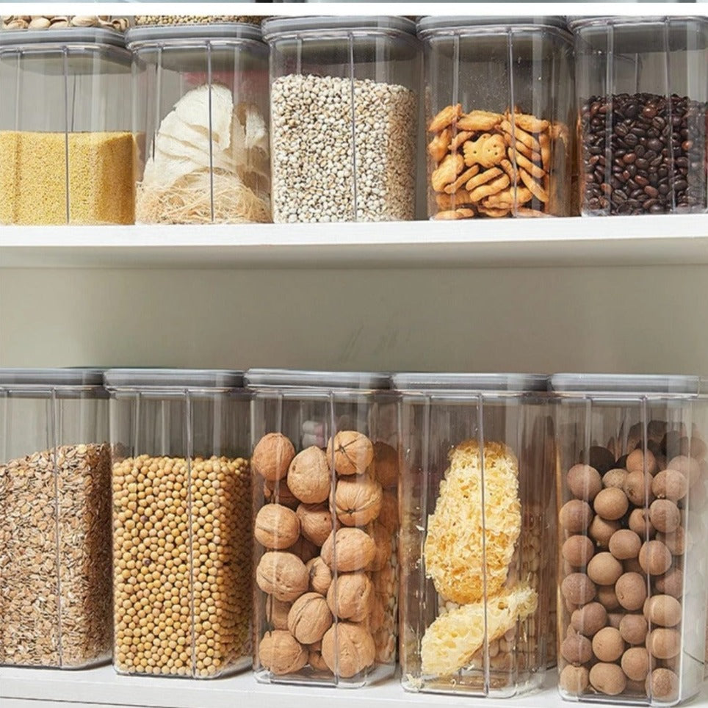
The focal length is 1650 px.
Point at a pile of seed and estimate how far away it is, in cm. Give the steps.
Pixel: (181, 565)
Endpoints: (181, 459), (181, 675)
Size in the image = 675 - 459 = 216 px
Physical size ≈ 14.6 cm
Distance from the camera = focal length × physical size / size in the image = 1650 × 14.6 / 216 = 111.5 cm
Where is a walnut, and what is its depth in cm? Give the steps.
Pixel: (347, 649)
Endpoints: (332, 625), (362, 670)
Size in the image = √((362 - 332)² + (670 - 625)²) = 54 px
Physical size ≈ 3.6 cm
Distance from the camera = focal length × physical size / size in the image = 1650 × 3.6 / 54 = 110.0 cm
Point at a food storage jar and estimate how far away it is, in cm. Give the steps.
Pixel: (474, 532)
Endpoints: (474, 375), (477, 695)
Size in the image = √((477 - 474)² + (695 - 375)²) = 320 px
Physical size ≈ 20.8 cm
Distance from the camera = focal length × physical size / size in the image = 1650 × 20.8 / 320 = 107.2 cm
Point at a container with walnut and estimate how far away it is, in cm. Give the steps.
Pixel: (325, 526)
Endpoints: (321, 374), (327, 684)
Size in the image = √((327 - 321)² + (684 - 374)²) = 310 px
Physical size ≈ 20.5 cm
Distance from the camera = focal length × physical size / size in the image = 1650 × 20.5 / 310 = 109.1 cm
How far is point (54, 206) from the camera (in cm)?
114.1
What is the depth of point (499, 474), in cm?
107.0
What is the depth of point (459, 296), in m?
1.28
